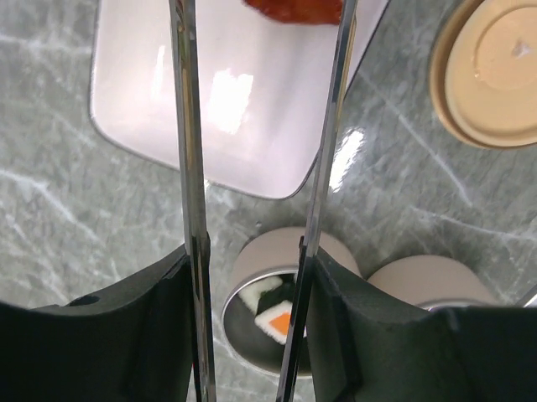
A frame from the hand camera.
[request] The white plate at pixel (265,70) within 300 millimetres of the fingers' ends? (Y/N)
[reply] Y
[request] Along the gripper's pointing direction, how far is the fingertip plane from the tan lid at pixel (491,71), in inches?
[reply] 4.7 inches
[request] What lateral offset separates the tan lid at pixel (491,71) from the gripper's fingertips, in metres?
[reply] right by 0.148 metres
